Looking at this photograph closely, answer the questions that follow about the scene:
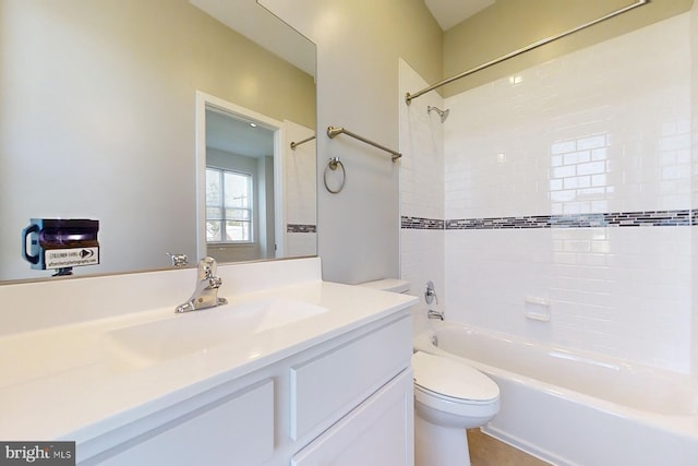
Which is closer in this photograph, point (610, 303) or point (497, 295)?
point (610, 303)

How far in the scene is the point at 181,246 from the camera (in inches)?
34.9

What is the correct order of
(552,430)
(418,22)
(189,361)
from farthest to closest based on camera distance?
(418,22)
(552,430)
(189,361)

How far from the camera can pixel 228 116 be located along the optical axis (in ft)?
3.37

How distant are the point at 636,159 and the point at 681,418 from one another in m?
1.31

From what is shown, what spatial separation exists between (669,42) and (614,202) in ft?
2.90

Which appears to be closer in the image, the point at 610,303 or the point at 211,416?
the point at 211,416

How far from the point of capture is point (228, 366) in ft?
1.51

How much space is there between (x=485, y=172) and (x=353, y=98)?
49.6 inches

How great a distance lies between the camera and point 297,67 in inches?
49.4

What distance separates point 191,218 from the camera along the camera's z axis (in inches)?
35.9

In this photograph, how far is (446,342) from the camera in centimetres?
214

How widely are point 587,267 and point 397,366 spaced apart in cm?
162

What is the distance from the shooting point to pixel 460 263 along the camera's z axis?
7.48ft

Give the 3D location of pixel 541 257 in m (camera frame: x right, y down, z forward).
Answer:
(1.32, 0.16, 1.92)

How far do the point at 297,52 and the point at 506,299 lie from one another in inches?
81.1

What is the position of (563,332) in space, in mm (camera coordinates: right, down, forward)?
(1398, 647, 1832)

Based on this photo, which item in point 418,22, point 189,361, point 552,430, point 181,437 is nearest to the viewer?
point 181,437

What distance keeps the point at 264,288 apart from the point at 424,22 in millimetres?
2251

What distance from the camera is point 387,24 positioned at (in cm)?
174

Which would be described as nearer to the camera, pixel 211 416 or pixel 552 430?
pixel 211 416

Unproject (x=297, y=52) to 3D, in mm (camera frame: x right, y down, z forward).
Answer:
(-231, -804, 1255)

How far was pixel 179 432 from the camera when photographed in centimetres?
40
